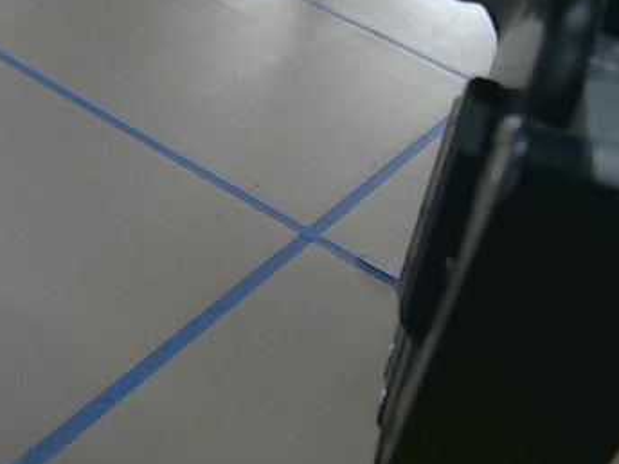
Give me the range from the camera to the surface at column 531, row 112.
0.113 meters

How far off is the surface at column 526, row 250 from whoever took this picture?
0.096 meters

the depth at the surface at column 465, row 205?
0.120 meters

What's the camera's distance to the surface at column 326, row 8?
0.936 meters

Which is farther out, the surface at column 589, row 189 or the surface at column 308, row 166?
the surface at column 308, row 166

I'd like the distance from the camera to the surface at column 472, row 419.
0.110 meters

